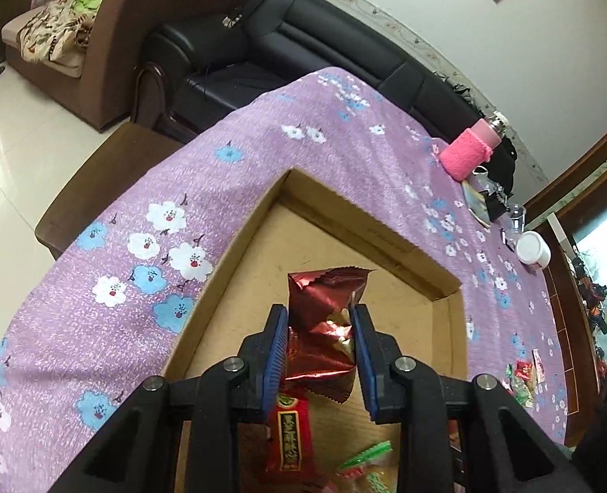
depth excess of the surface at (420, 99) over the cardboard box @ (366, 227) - 945 mm
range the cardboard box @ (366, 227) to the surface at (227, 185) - 114 mm
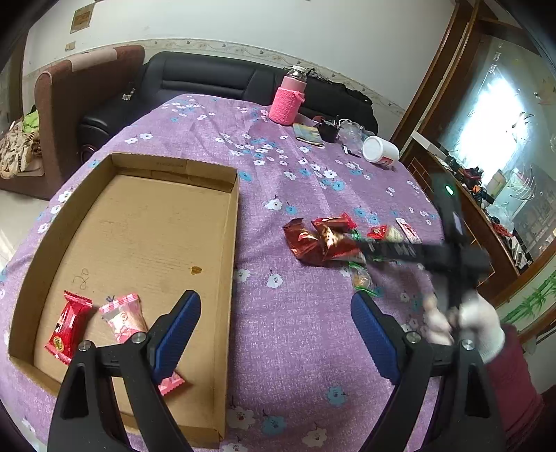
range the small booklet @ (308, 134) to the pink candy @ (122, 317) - 591 mm
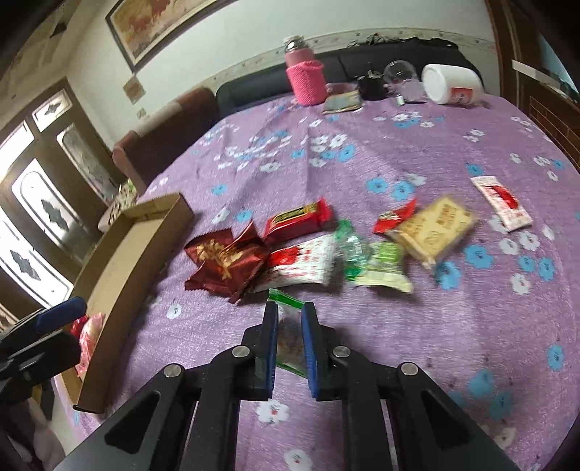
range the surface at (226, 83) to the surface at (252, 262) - 1794 mm
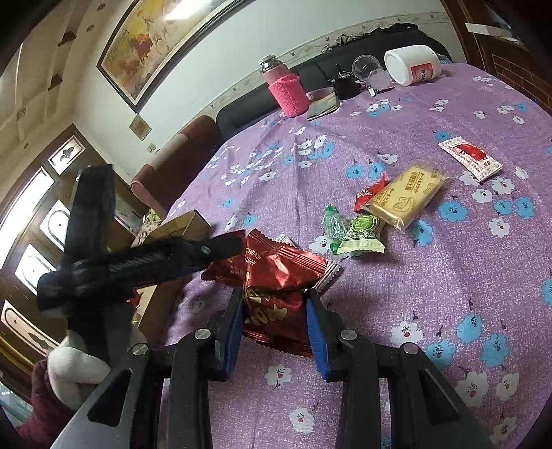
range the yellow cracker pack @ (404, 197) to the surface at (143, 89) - 2514 mm
